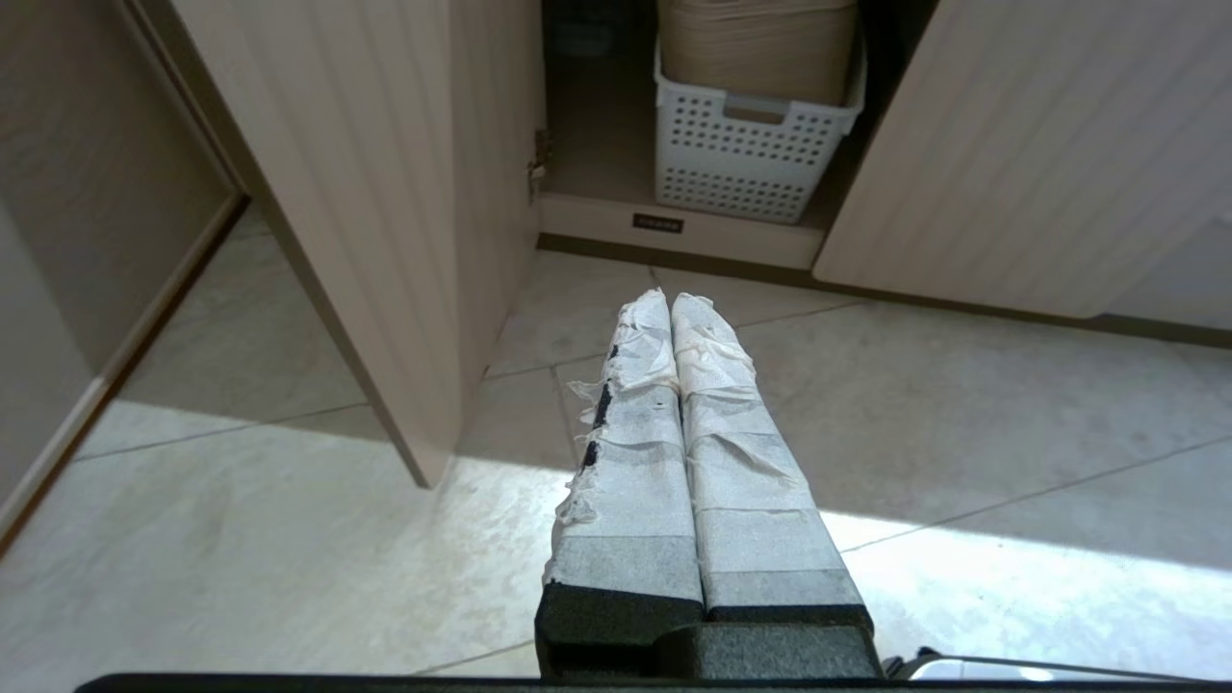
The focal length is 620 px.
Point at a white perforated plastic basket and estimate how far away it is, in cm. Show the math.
Position in the image: (737, 166)
Endpoints: (657, 137), (844, 136)
Size in pixels = sqrt((844 - 657)**2 + (137 - 136)**2) = 187 px
Physical size ~ 23.6 cm
Depth = focal length * physical size / size in pixels = 620 * 23.6 / 187 = 78.2 cm
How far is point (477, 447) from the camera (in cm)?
77.5
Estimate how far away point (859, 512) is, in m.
0.750
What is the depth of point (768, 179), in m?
0.845
